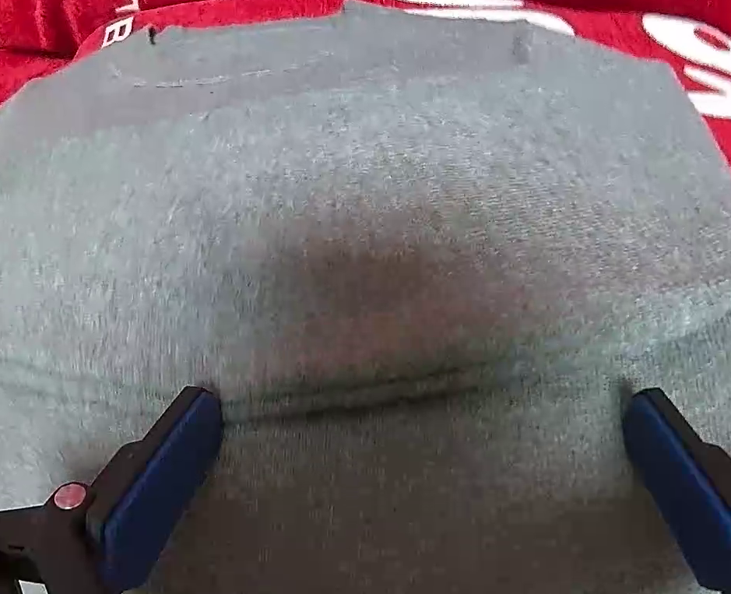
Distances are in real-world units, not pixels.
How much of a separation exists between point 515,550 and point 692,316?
7.2cm

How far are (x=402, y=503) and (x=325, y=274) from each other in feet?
0.20

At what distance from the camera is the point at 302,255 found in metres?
0.13

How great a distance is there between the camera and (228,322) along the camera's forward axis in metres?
0.12

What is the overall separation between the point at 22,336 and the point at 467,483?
13.1cm

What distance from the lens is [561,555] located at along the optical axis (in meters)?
0.09

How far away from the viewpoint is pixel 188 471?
9.4cm

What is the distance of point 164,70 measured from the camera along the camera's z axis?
0.22 meters

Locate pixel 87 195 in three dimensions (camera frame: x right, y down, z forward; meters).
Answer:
(-0.103, -0.034, 0.152)

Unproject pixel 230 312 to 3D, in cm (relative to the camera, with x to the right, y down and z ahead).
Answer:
(-3.5, 0.4, 12.0)

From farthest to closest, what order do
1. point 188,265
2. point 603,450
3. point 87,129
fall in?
point 87,129
point 188,265
point 603,450

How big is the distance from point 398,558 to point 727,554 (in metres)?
0.07

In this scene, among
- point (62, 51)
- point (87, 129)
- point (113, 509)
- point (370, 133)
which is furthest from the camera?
point (62, 51)

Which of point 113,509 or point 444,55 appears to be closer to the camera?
point 113,509

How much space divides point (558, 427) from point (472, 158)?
8.6 cm

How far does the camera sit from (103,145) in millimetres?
170

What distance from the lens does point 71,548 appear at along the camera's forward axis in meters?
0.06

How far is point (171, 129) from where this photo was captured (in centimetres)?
17.4

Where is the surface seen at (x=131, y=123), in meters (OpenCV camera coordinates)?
(-0.107, -0.074, 0.186)

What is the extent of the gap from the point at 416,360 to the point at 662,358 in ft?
0.21

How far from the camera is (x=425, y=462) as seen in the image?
0.10 meters

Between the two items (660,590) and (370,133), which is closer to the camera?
(660,590)

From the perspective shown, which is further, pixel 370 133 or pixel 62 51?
pixel 62 51
